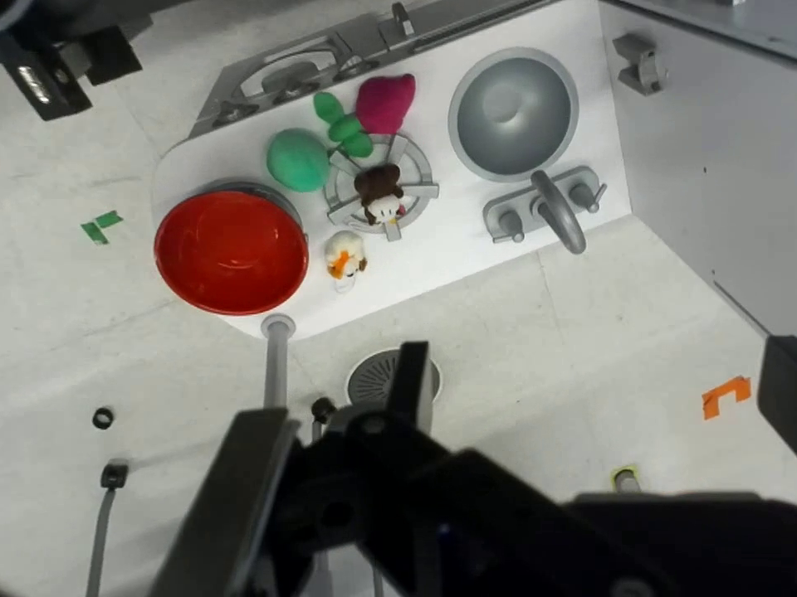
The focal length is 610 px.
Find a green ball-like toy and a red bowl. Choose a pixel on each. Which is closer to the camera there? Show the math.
Green ball-like toy: at (299, 162), depth: about 64.8 cm
Red bowl: at (228, 245), depth: about 71.8 cm
Comparison: 64.8 < 71.8
Answer: green ball-like toy
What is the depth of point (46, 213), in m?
1.08
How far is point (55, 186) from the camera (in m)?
1.05
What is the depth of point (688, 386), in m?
1.70
